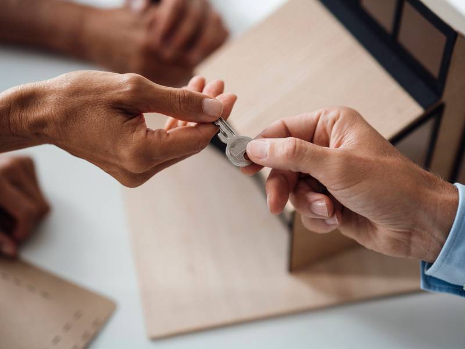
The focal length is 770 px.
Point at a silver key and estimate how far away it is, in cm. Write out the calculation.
Position in the image: (233, 143)
Edges: (219, 118), (245, 166)
Size in pixels = √((245 − 219)² + (166 − 118)²) = 55 px
Actual size ≈ 4.2 cm
Distance from the camera = focal length × actual size / size in pixels = 770 × 4.2 / 55 = 58.8 cm
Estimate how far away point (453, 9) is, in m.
0.63
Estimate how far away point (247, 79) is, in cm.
75.8
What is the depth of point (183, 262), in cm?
76.0
